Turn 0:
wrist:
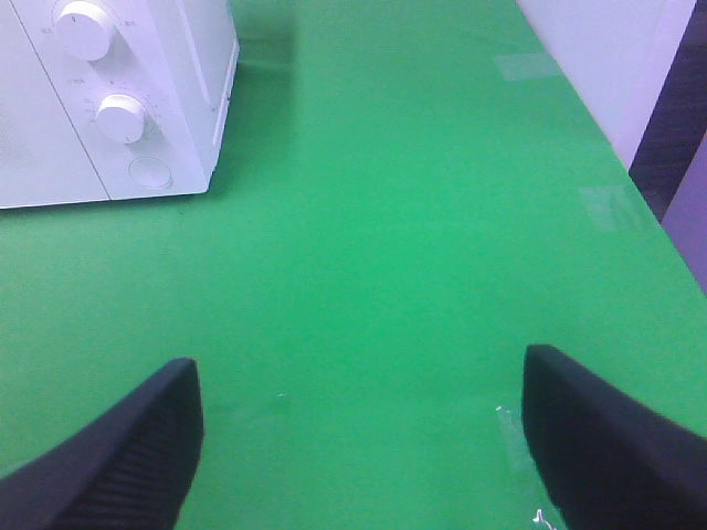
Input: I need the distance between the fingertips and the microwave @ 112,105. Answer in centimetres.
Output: 39.8cm.
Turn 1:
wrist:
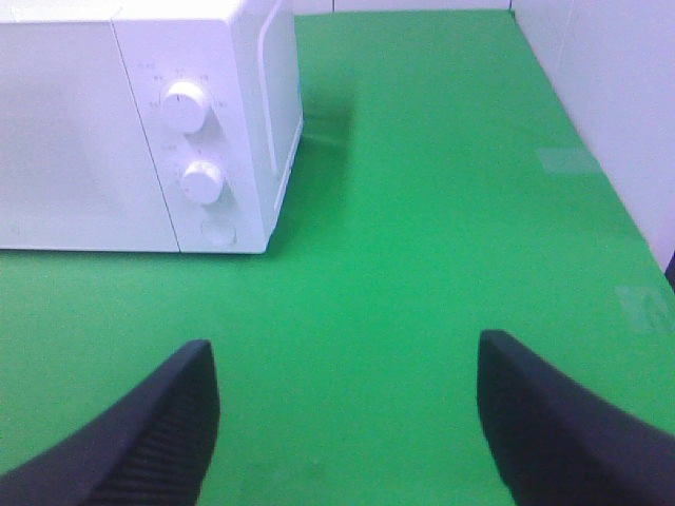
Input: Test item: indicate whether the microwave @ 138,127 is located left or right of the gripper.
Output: Left.
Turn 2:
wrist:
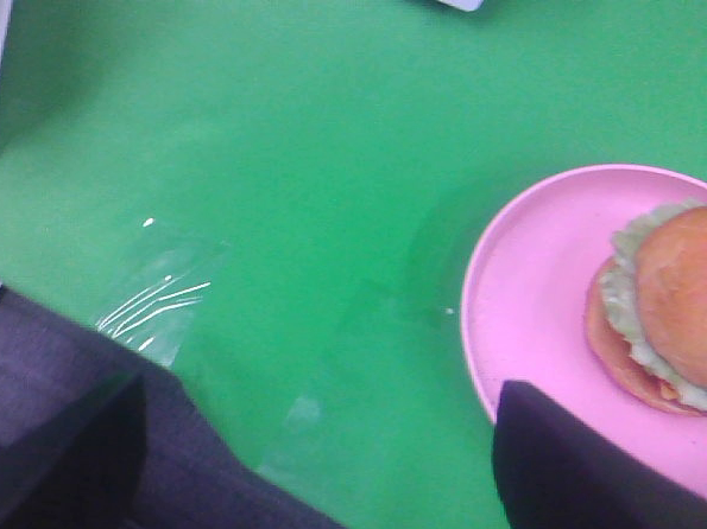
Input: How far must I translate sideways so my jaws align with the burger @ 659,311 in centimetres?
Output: 14.3cm right.
